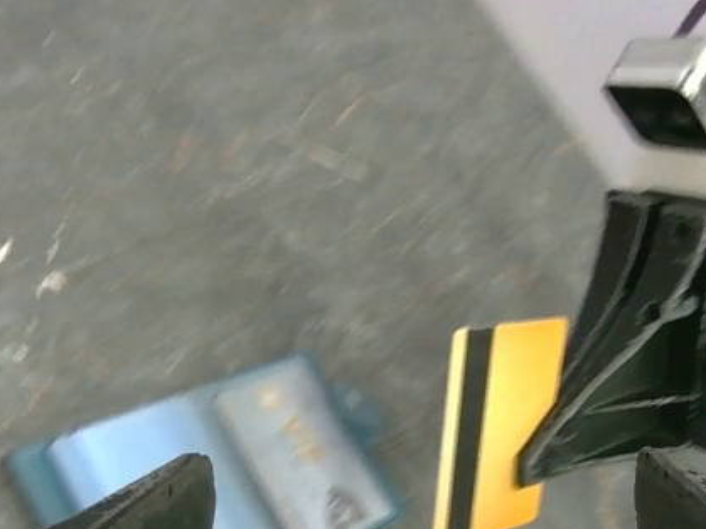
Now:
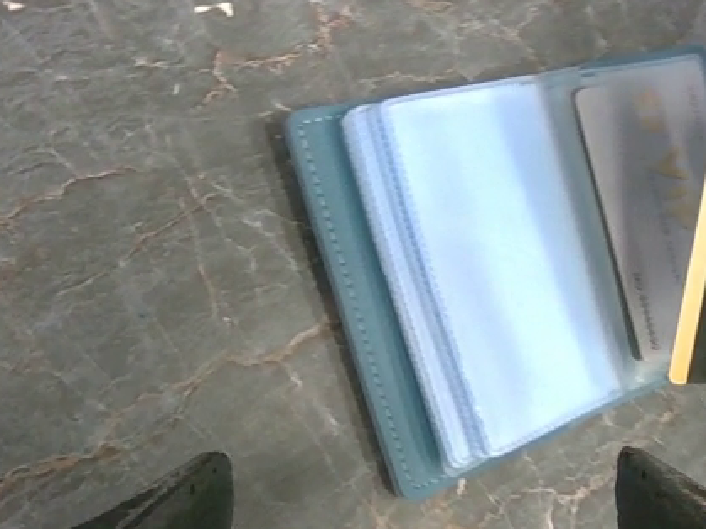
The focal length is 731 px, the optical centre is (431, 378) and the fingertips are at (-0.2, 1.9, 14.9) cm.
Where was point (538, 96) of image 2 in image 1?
[188, 403]
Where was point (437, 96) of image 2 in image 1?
[115, 419]
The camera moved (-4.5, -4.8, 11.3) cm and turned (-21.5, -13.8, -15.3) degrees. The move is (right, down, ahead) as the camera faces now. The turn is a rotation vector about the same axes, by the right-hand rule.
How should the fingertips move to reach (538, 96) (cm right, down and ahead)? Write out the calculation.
In image 1: (188, 403)
Lens distortion: small
With the camera's turn undone = (188, 403) rotated by (21.5, 13.8, 15.3) degrees = (401, 82)
Shift in x = 401 - 538 = -137 px
Pixels from centre = 401 - 431 = -30 px
Depth = (focal length * move right - pixels from centre * move ahead) / shift = (731 * (-4.5) - (-30) * 11.3) / (-137) = (-3289.5 - (-339)) / (-137) = -2950.5 / (-137) = 21.5 cm
Right of the camera = (x - centre x) * depth / focal length = (538 - 431) * 21.5 / 731 = 3.1 cm
Down from the camera = (y - centre y) * depth / focal length = (96 - 378) * 21.5 / 731 = -8.3 cm
Offset = (right, down, depth) - fingertips = (3.1, -8.3, 21.5) - (-0.2, 1.9, 14.9) = (3.3, -10.2, 6.6) cm
Between the fingers? no
